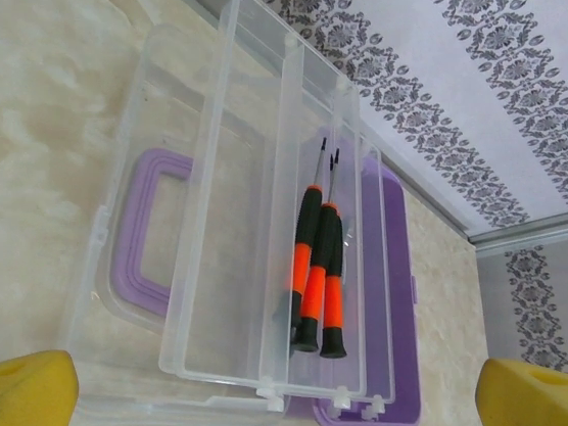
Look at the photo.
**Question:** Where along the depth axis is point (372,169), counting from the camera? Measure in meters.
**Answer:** Estimated at 0.377 meters.

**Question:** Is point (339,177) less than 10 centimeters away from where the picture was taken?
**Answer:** no

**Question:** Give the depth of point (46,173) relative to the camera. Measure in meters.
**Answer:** Roughly 0.260 meters from the viewpoint.

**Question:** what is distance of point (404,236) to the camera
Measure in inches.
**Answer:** Somewhere near 17.5 inches.

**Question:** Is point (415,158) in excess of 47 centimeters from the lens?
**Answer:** yes

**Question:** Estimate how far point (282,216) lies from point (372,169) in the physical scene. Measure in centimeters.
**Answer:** About 16.8 centimeters apart.

